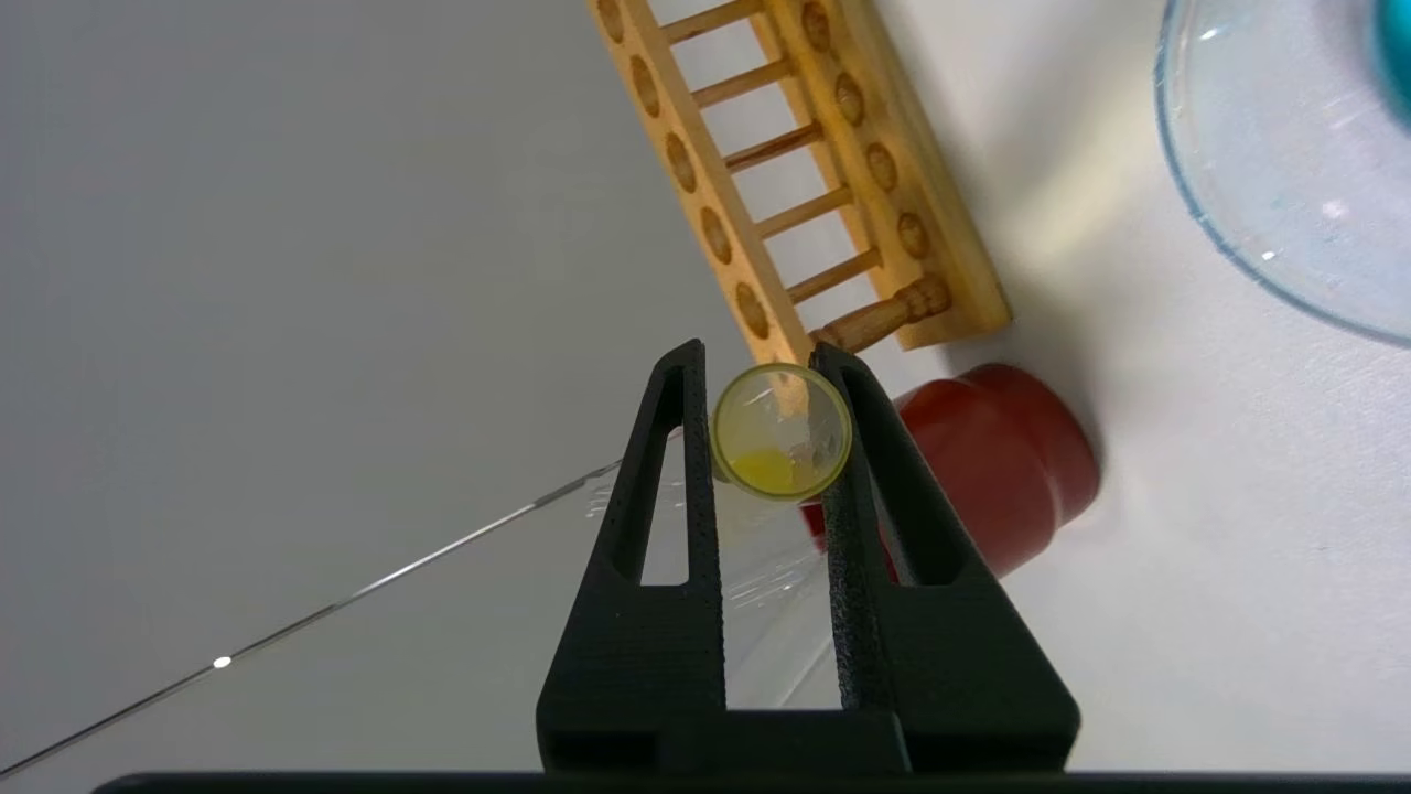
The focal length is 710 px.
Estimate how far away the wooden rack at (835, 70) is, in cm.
26.2
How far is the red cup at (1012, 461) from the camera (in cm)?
25.9
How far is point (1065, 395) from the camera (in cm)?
26.3
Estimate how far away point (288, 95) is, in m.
0.414
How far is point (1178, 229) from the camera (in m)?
0.193
